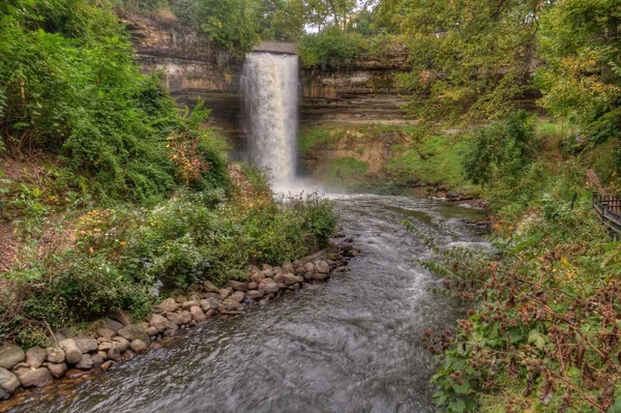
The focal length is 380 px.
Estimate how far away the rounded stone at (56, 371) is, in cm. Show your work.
Endpoints: (47, 366), (67, 367)
True size ≈ 25.2 cm
Size in pixels = sqrt((67 - 47)^2 + (367 - 366)^2) = 20 px
Depth = focal length * true size / size in pixels = 380 * 25.2 / 20 = 478.8 cm
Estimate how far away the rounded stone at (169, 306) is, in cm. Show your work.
Endpoints: (157, 305), (178, 305)
True size ≈ 37.0 cm
Size in pixels = 178 - 157 = 21 px
Depth = focal length * true size / size in pixels = 380 * 37.0 / 21 = 669.5 cm
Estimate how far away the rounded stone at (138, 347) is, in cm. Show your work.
Endpoints: (129, 346), (147, 346)
True size ≈ 26.8 cm
Size in pixels = 147 - 129 = 18 px
Depth = focal length * true size / size in pixels = 380 * 26.8 / 18 = 565.8 cm
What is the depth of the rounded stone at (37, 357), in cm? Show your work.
Endpoints: (25, 357), (46, 357)
True size ≈ 26.1 cm
Size in pixels = 46 - 25 = 21 px
Depth = focal length * true size / size in pixels = 380 * 26.1 / 21 = 472.3 cm
